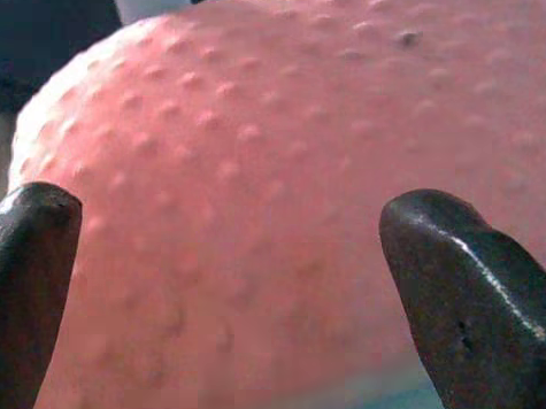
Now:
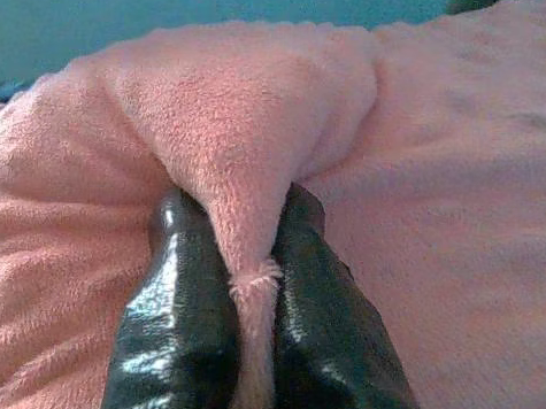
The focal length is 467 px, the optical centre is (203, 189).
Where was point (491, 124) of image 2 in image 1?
out of view
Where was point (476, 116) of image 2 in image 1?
out of view
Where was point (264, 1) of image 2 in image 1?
out of view
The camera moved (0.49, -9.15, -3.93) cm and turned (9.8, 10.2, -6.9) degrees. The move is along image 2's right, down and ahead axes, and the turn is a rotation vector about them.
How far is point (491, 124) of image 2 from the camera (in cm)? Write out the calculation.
Match in image 1: out of view, so can't triangulate
Depth by eye ≈ 12.5 cm
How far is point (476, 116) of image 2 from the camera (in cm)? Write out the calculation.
Match in image 1: out of view, so can't triangulate
Depth by eye ≈ 12.8 cm
